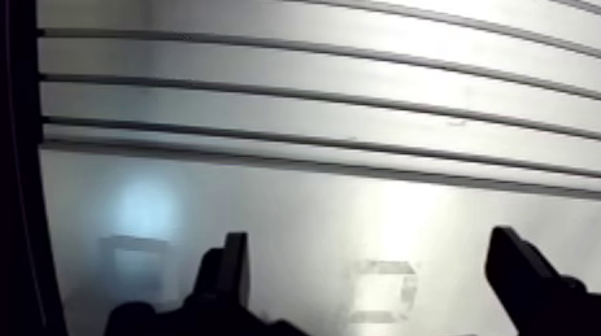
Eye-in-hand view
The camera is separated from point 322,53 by 49.3 cm.
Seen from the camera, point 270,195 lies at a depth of 54.4 cm.
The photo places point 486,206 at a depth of 56.0 cm.
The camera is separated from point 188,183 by 53.3 cm.
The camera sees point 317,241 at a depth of 57.1 cm.
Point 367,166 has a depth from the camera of 54.5 cm.
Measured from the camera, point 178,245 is 56.5 cm away.
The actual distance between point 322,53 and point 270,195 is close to 16.3 cm.
